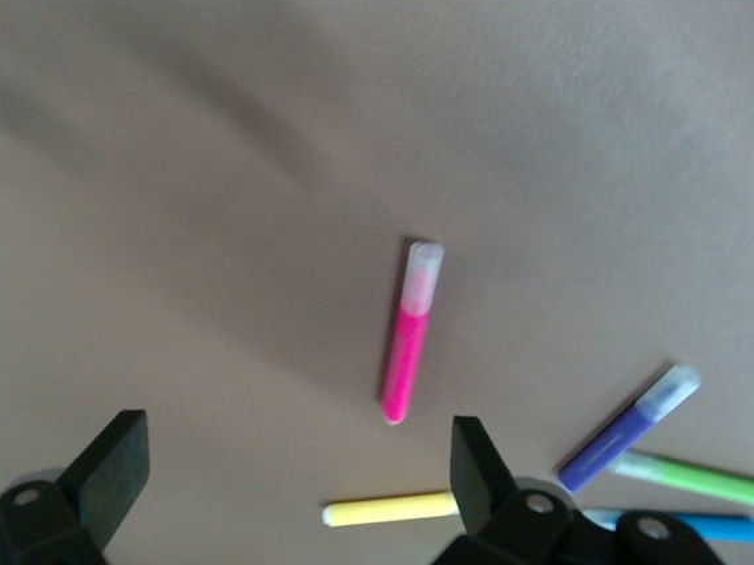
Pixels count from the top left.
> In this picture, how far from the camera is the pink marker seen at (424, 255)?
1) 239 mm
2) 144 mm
1
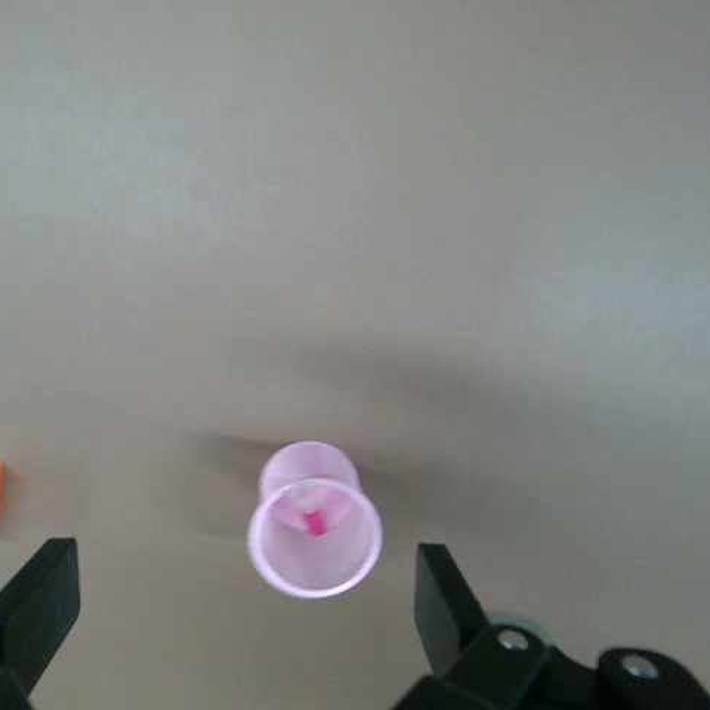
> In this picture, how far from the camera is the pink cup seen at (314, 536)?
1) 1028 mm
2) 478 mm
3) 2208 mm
2
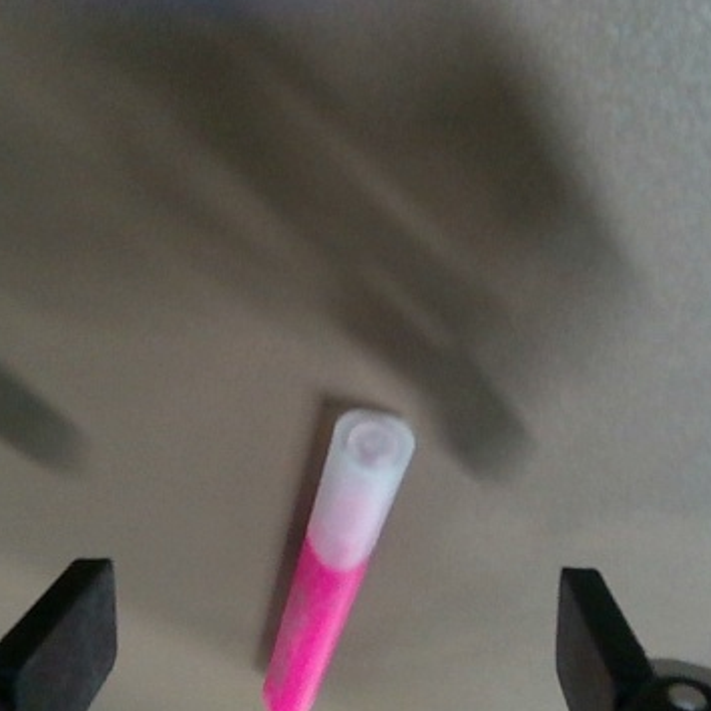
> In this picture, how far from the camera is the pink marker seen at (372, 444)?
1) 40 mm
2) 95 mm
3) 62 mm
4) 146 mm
4
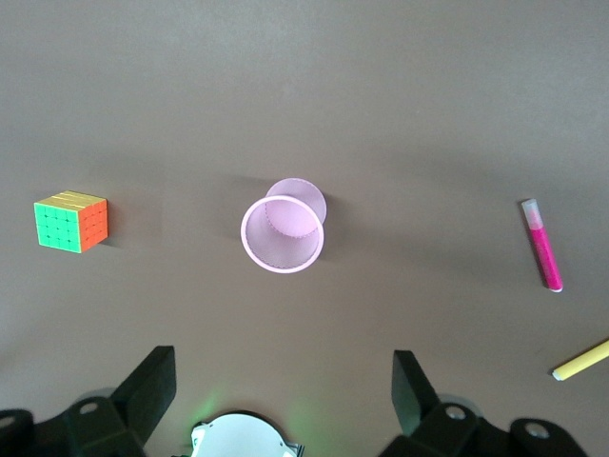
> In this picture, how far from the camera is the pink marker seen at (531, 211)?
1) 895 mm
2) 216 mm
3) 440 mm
3
